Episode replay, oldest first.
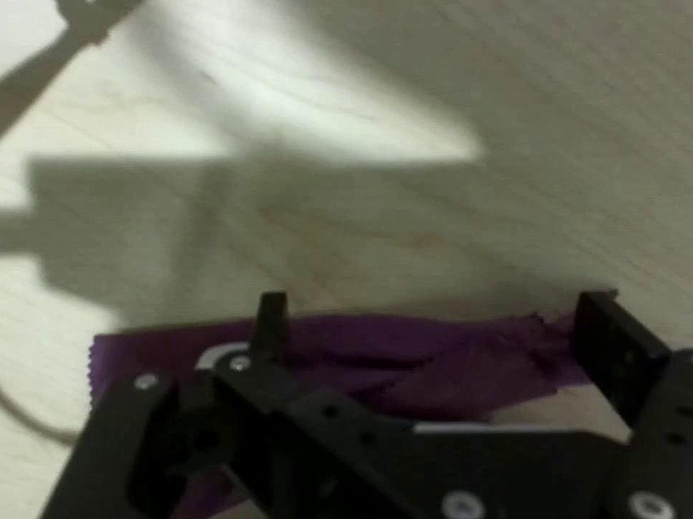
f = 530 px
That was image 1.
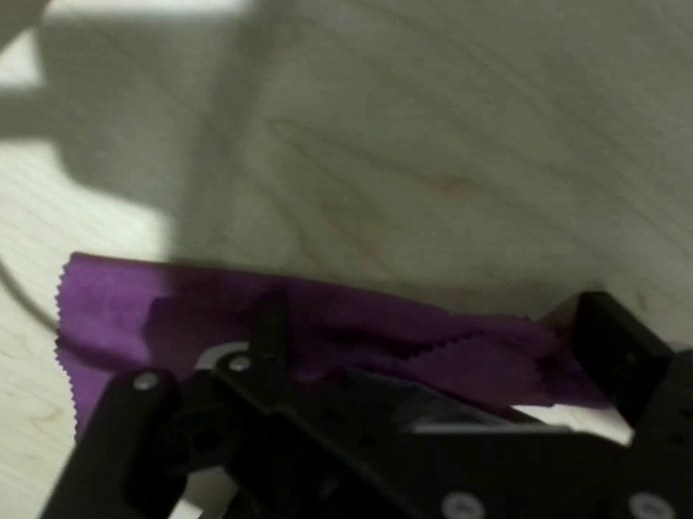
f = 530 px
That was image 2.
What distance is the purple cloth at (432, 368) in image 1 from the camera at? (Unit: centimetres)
17.7
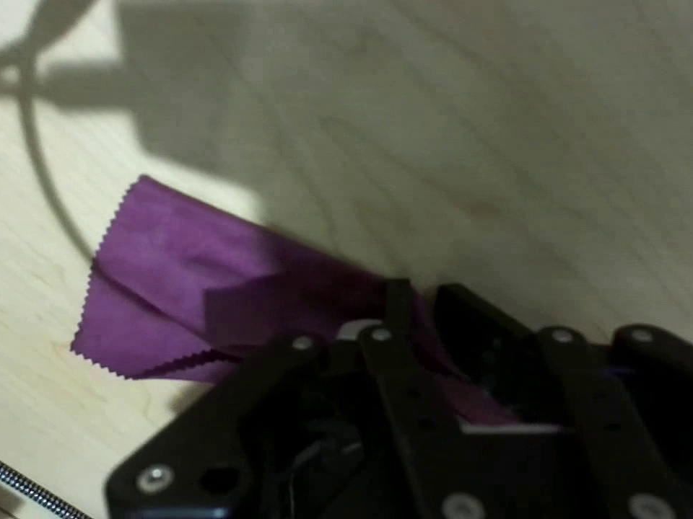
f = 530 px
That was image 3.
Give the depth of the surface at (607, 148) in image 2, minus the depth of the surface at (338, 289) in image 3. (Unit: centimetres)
-3.7
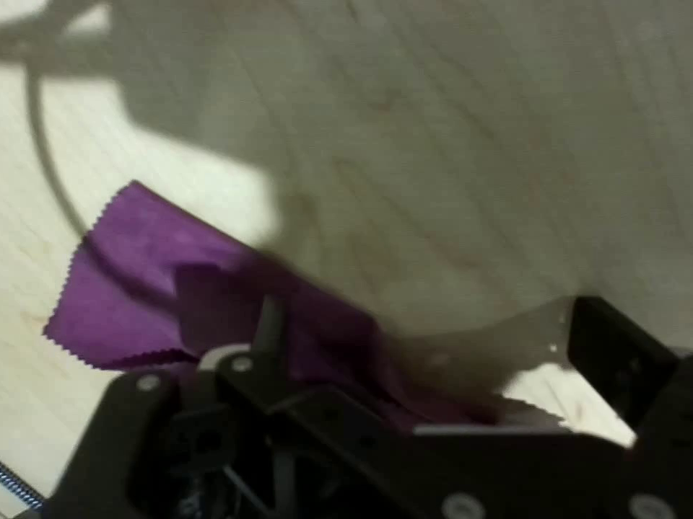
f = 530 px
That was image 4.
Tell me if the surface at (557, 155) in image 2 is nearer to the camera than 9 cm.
no
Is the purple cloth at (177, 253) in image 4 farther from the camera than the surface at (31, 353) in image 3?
no
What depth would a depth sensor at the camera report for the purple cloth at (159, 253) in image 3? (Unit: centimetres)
17.6
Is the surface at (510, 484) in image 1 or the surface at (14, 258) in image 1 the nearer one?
surface at (510, 484) in image 1
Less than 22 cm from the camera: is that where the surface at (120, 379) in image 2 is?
yes
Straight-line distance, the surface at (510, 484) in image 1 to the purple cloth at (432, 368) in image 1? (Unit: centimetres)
9.2
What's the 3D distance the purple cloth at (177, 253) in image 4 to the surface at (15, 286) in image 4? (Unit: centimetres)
8.4
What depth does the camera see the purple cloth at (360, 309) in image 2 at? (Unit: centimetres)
15.9
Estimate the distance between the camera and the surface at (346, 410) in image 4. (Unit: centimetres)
9.2
